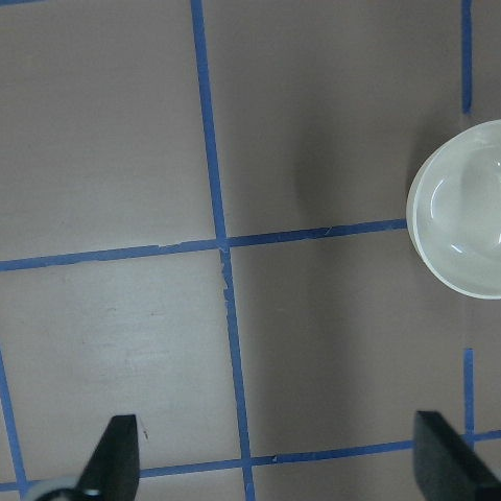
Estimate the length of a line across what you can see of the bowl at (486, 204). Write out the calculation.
True size ≈ 14.8 cm
Edges: (486, 122), (486, 297)
Size in pixels = 297 − 122 = 175 px
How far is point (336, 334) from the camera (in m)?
0.49
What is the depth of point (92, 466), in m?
0.12
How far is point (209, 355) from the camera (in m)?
0.49
